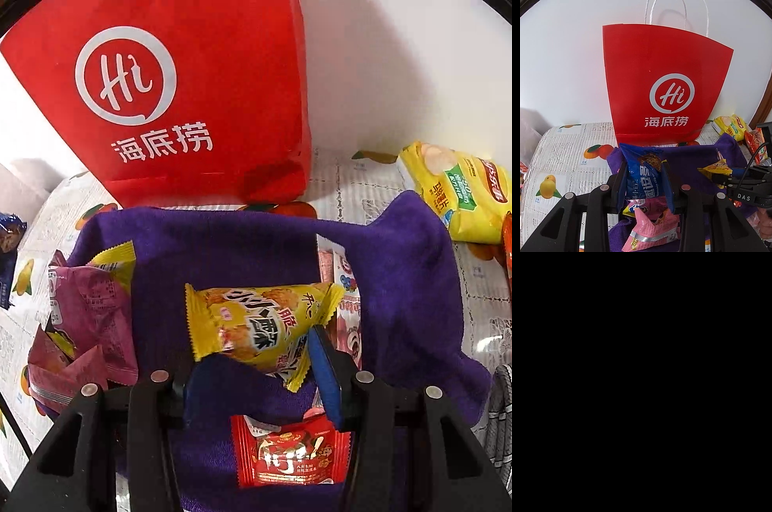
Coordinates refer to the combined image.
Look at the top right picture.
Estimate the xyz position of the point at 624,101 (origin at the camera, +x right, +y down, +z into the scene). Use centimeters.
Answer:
(-3.8, -4.4, 20.3)

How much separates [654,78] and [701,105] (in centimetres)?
11.9

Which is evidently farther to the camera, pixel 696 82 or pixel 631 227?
pixel 696 82

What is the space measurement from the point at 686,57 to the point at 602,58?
0.202m

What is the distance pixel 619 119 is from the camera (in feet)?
0.768

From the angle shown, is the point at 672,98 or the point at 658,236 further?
the point at 672,98

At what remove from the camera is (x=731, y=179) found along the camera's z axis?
0.137 meters

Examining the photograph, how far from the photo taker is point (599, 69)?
26.4 cm

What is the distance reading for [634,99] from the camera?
0.203 m

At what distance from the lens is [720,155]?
0.240 meters

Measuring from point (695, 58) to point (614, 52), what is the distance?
0.122 meters

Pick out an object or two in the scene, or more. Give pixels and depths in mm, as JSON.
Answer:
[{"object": "blue cookie packet", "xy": [644, 180], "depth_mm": 100}]

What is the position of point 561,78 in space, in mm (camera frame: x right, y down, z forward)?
(-234, -138, 253)

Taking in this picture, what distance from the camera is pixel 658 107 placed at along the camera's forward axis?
220 mm

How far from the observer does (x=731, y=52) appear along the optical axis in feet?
0.479

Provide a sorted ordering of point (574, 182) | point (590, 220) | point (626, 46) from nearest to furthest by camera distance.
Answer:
point (590, 220) → point (626, 46) → point (574, 182)

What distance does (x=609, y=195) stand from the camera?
6.9 centimetres

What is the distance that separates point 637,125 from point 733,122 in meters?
0.335
